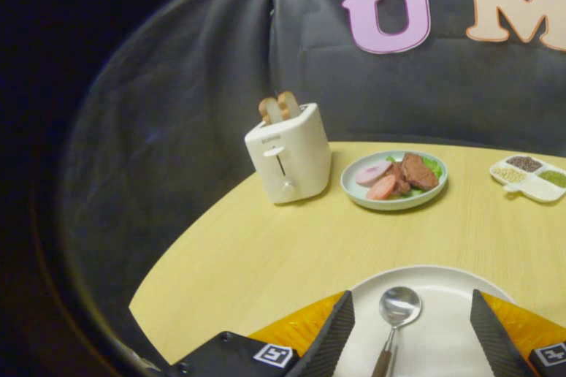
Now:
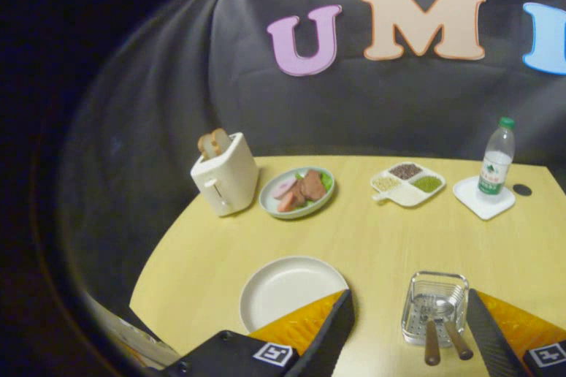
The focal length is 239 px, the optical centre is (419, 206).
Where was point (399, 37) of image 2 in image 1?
[503, 21]
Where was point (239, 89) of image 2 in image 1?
[305, 65]
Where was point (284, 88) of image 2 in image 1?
[362, 66]
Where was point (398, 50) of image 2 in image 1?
[503, 33]
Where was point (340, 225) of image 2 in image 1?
[465, 221]
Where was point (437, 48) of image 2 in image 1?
[542, 37]
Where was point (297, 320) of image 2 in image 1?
on the gripper
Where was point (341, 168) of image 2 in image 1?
[442, 156]
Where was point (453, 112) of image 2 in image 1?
[561, 105]
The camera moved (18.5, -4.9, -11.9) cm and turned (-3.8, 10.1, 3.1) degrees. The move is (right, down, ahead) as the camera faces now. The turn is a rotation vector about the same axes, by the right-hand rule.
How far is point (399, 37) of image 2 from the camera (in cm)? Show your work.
Match in image 1: (503, 21)
Lens distortion: too large to triangulate
Depth ~ 54.1 cm
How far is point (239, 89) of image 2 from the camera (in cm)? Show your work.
Match in image 1: (305, 65)
Lens distortion: too large to triangulate
Depth ~ 63.7 cm
